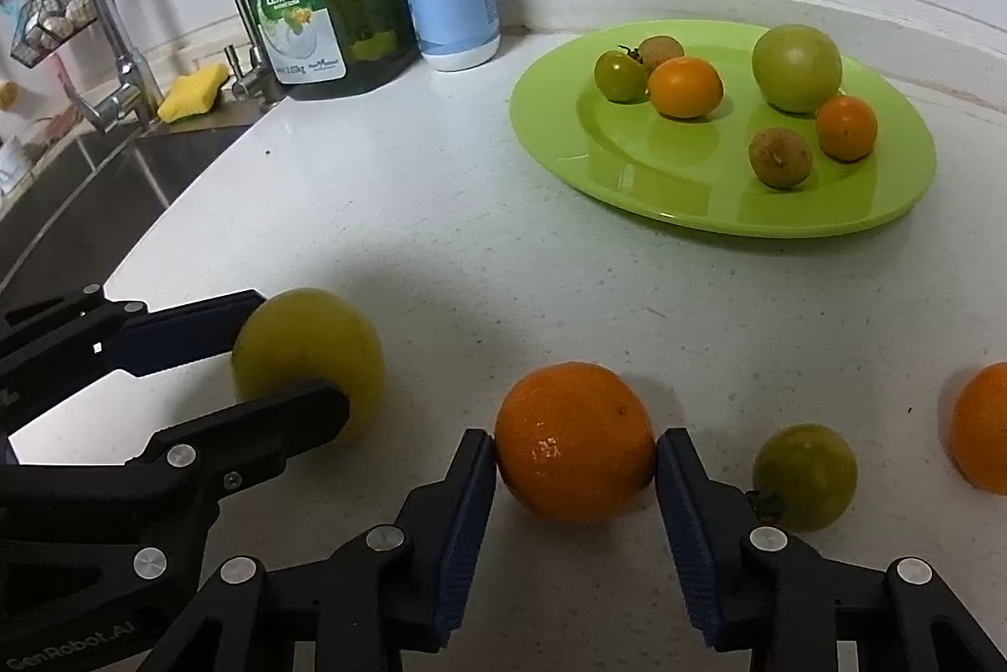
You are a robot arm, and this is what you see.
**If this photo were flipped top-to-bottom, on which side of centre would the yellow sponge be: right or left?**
Left

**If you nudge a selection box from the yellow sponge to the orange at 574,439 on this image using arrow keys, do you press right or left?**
Right

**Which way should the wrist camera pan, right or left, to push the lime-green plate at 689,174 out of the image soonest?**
Left

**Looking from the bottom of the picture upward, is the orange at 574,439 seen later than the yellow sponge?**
No

